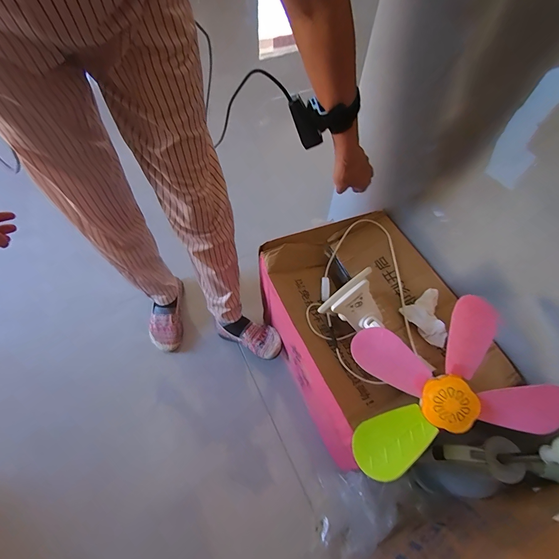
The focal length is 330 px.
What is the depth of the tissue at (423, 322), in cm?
60.7
